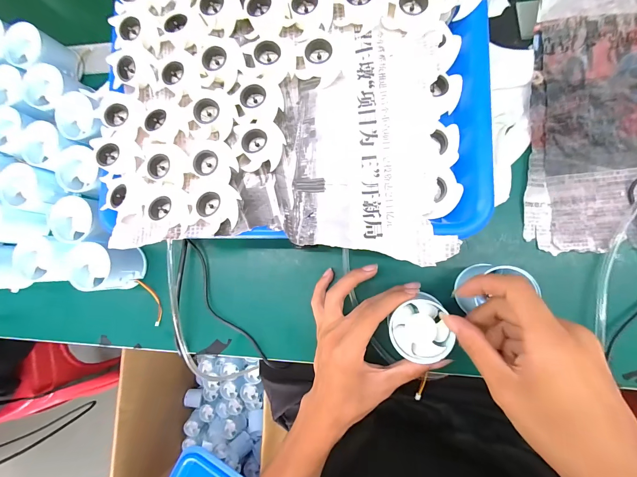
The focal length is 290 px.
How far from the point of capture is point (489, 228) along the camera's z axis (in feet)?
0.979

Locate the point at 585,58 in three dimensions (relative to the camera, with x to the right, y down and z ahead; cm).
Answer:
(26.2, -17.8, 28.7)

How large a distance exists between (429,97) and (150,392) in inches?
35.75

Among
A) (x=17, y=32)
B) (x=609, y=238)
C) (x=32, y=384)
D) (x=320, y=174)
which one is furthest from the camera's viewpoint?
(x=32, y=384)

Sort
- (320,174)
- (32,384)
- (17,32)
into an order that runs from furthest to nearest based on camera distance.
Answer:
(32,384)
(17,32)
(320,174)

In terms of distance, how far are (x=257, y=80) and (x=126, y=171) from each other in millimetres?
138

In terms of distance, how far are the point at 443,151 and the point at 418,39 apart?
0.095 meters

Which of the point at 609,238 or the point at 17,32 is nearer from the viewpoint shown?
the point at 609,238

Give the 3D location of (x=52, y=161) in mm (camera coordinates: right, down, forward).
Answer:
(-298, -87, 327)

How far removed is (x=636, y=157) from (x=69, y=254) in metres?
0.575

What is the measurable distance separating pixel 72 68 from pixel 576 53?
0.575m

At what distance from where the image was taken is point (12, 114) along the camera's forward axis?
13.76 inches

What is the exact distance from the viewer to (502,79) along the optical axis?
312 mm

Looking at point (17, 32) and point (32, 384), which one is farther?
point (32, 384)

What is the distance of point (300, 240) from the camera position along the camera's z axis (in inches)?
8.97

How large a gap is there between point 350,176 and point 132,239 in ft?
0.640

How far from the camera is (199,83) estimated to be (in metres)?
0.255

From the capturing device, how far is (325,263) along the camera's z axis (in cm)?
32.0

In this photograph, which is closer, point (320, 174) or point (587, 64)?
point (320, 174)

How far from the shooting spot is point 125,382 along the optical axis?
2.201ft

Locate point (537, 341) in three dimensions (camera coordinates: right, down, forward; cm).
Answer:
(12.5, 5.9, 16.6)

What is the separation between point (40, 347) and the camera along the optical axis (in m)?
0.699

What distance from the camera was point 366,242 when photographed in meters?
0.223
